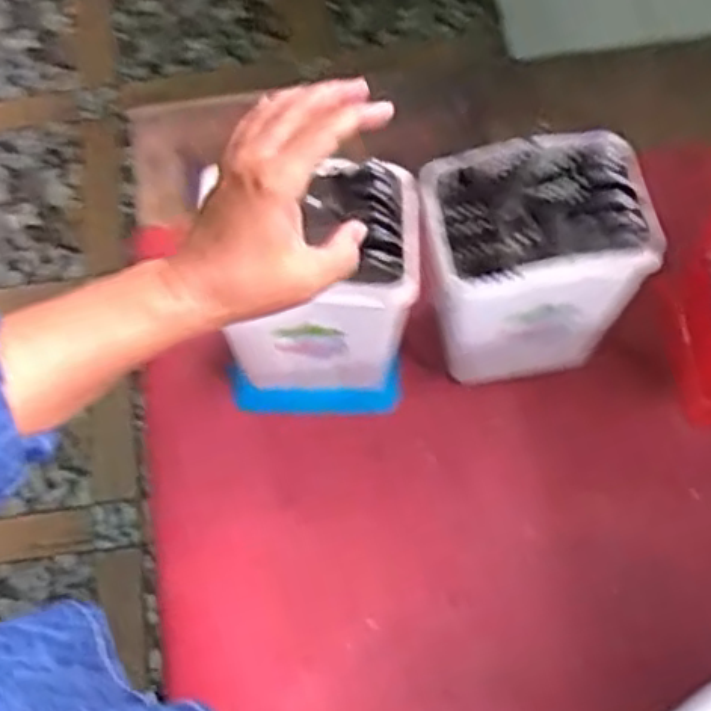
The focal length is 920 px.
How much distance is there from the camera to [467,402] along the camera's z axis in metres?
0.663

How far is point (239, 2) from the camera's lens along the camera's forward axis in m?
1.740

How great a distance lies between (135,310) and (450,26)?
1481 millimetres

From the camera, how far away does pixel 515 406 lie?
2.178ft

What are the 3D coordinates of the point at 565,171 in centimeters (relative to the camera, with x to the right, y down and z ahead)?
(11.9, -10.4, 53.6)

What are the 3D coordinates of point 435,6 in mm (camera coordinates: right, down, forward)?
(150, -654, 1779)

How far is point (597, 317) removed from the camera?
594mm

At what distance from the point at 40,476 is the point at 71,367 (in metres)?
1.003

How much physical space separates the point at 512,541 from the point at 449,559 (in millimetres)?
46

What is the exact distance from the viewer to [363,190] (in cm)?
51.9

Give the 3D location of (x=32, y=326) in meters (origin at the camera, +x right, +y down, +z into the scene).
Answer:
(-0.147, -0.013, 0.416)

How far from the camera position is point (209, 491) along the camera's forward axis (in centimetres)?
62.4

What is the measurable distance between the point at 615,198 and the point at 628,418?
19.8 centimetres

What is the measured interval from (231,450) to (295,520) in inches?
2.59

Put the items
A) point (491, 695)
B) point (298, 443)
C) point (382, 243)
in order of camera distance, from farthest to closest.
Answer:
point (298, 443)
point (491, 695)
point (382, 243)

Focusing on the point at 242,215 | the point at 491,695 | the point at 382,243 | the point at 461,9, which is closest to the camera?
the point at 242,215

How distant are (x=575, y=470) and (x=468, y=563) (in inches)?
4.03

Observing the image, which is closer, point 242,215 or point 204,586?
point 242,215

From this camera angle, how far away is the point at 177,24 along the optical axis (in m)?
1.717

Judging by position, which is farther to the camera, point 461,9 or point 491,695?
point 461,9

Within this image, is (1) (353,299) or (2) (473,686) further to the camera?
(2) (473,686)

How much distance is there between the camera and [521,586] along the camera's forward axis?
0.612m

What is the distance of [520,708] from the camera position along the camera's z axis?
57.2 cm
